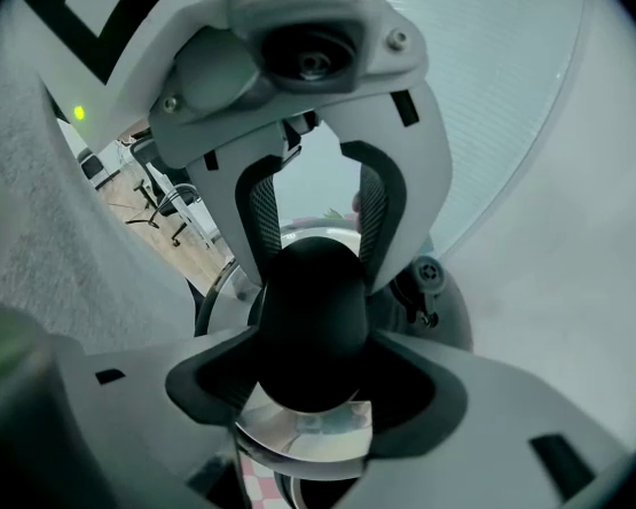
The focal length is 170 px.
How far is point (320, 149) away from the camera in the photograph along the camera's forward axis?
634 millimetres

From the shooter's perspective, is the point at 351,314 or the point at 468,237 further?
the point at 468,237

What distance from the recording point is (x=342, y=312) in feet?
0.285

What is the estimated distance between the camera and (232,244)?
105mm

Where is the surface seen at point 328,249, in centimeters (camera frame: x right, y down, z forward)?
(0.6, -0.3, 10.7)

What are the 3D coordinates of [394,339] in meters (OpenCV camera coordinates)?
(0.034, 0.038, 0.069)

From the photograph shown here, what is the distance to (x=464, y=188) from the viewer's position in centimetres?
42.0

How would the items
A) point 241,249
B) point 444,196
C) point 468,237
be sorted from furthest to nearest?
1. point 468,237
2. point 241,249
3. point 444,196

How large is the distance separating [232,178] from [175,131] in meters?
0.038

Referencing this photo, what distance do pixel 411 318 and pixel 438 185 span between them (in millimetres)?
84

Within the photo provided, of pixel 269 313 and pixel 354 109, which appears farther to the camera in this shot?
pixel 269 313

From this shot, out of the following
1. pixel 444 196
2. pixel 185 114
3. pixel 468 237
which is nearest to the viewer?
pixel 185 114

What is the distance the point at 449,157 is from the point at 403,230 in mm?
44

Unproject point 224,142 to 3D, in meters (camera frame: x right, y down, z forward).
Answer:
(-0.043, -0.051, 0.065)

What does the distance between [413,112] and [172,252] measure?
1.893 meters

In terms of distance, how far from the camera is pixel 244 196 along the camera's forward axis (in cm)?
8.9

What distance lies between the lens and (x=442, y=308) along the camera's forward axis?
10.3 cm

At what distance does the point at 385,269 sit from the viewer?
4.19 inches

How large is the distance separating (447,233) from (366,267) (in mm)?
638

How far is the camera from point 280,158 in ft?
0.235

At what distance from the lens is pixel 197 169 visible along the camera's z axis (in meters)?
0.076

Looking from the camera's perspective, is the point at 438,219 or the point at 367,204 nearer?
the point at 367,204

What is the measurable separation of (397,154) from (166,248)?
6.452 feet
